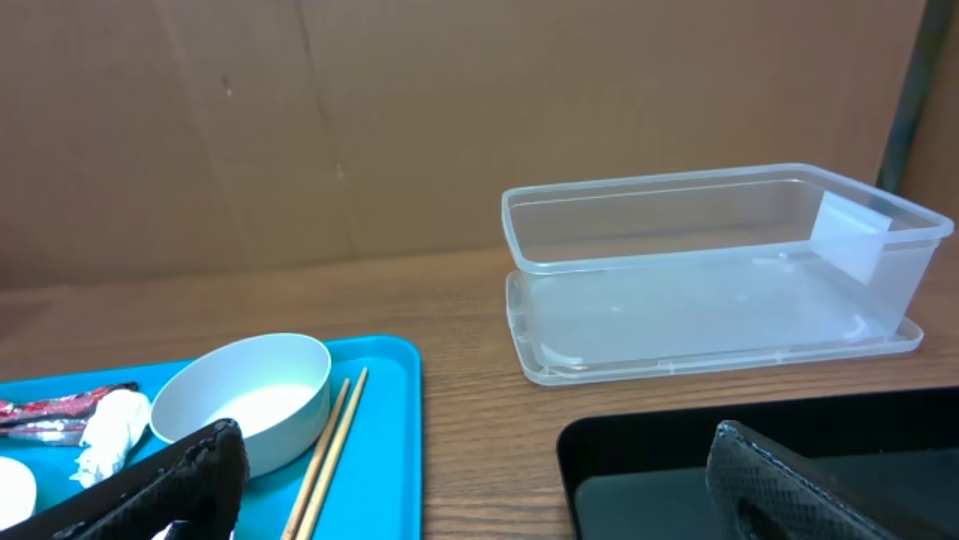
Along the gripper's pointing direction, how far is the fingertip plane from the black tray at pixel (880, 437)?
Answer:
I'd say 6.2 inches.
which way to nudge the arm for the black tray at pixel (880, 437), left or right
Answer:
Right, as far as I can tell.
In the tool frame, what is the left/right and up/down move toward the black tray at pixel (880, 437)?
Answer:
Shift 9.8 inches right and 5.8 inches down.
